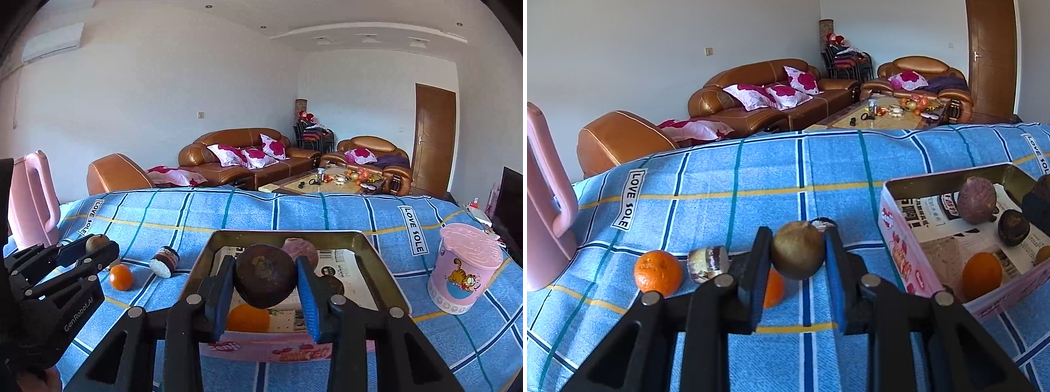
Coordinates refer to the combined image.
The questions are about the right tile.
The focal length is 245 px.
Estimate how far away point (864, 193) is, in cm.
26.8
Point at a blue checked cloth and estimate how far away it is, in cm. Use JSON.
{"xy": [725, 179], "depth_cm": 29.0}
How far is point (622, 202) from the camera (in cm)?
27.7
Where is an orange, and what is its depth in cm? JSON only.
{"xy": [981, 276], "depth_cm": 13.1}
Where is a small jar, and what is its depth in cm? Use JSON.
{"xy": [708, 264], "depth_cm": 18.2}
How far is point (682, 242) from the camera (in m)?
0.241
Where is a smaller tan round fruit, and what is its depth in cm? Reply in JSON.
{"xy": [798, 250], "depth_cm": 10.3}
